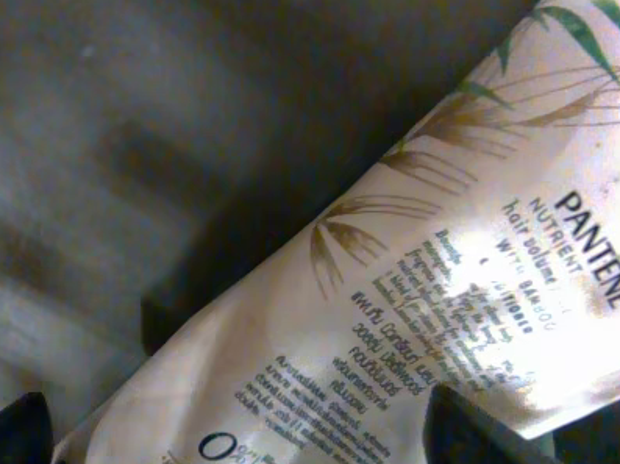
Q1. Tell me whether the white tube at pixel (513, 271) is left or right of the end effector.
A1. Right

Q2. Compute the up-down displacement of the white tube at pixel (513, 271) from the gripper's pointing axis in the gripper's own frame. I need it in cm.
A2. Up 3.5 centimetres

